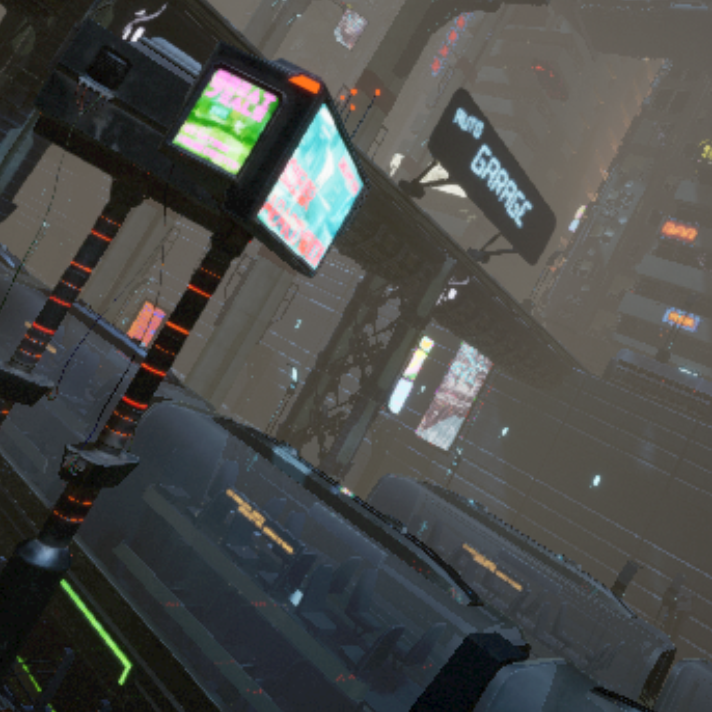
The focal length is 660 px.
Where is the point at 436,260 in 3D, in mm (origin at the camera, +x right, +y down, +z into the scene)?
(2948, -3376, 22969)

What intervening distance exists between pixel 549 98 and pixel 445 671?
59.6 m

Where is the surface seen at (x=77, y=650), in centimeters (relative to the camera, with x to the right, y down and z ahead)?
(-433, 472, 1195)

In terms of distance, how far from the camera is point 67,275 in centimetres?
926

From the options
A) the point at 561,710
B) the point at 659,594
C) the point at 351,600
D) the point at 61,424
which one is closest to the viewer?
the point at 351,600

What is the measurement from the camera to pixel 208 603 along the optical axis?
1291cm

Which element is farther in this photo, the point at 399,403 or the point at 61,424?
the point at 399,403

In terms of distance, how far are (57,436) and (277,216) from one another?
46.6 ft

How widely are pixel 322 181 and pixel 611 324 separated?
141ft

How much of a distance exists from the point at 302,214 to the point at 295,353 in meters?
38.4

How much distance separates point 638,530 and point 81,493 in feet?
91.1

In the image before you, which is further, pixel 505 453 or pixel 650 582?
pixel 505 453

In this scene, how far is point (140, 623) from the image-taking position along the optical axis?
1126 centimetres

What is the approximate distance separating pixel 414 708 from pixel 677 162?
50909 millimetres

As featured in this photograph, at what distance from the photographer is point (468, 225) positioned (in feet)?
182

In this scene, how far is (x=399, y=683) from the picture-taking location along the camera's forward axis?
33.6 feet

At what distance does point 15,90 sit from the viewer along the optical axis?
13.7 m

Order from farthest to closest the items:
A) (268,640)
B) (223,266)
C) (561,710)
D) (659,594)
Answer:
(659,594), (561,710), (268,640), (223,266)

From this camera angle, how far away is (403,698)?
1004cm

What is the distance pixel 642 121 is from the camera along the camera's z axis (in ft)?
157

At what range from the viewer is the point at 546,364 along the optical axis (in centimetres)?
3235

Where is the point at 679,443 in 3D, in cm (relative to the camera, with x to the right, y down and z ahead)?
(1520, 409, 2916)

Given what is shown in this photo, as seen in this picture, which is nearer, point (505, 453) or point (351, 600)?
point (351, 600)
